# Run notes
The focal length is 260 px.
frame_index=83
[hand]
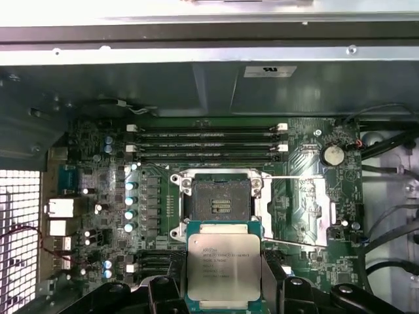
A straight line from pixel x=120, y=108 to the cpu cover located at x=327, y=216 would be 8 inches long.
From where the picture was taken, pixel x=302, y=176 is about 10 inches away.
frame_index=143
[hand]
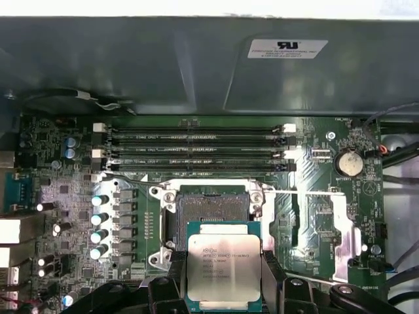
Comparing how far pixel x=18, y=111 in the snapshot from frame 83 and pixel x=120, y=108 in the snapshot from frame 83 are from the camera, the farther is pixel x=120, y=108 in the snapshot from frame 83.
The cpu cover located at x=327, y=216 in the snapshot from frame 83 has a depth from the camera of 8 inches.
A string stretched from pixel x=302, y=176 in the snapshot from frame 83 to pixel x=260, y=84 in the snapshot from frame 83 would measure 5 inches.
